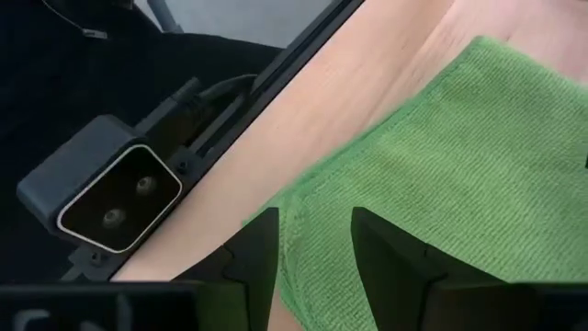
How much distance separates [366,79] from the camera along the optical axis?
0.190m

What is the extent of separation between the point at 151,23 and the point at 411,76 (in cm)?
56.0

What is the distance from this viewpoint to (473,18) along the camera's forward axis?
0.684 ft

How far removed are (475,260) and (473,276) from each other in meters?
0.091

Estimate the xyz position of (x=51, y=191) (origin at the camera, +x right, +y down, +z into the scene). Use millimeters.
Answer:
(-85, 9, 105)

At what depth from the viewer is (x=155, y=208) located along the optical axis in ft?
0.453

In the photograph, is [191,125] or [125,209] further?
[191,125]

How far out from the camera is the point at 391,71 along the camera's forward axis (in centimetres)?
19.1

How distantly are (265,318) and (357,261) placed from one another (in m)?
0.036

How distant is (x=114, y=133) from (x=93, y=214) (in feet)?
0.104

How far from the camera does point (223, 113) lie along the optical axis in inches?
7.24

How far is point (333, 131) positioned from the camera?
17.3 cm

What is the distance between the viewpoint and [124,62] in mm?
512

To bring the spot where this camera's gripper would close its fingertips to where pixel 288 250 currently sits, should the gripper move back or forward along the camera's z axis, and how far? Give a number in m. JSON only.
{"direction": "forward", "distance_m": 0.034}

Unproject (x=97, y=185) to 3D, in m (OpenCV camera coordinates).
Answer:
(-0.071, 0.007, 0.109)

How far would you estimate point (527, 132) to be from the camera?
0.164 metres

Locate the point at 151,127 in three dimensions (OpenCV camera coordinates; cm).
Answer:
(-6.1, -1.7, 13.0)

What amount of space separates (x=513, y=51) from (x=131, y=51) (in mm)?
558

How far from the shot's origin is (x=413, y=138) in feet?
0.550

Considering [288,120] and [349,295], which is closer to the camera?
[349,295]

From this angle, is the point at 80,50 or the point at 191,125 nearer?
the point at 191,125

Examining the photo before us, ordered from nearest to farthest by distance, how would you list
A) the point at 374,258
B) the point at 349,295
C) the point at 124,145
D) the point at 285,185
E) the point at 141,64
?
the point at 374,258 → the point at 124,145 → the point at 349,295 → the point at 285,185 → the point at 141,64

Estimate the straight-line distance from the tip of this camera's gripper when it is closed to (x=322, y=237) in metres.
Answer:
0.040

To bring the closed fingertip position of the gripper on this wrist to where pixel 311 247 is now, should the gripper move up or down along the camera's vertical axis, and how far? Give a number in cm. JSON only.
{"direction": "down", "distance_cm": 2.0}

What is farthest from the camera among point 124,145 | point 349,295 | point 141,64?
point 141,64

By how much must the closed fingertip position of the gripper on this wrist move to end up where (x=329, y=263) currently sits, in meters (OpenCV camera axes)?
(0.007, 0.026, 0.031)
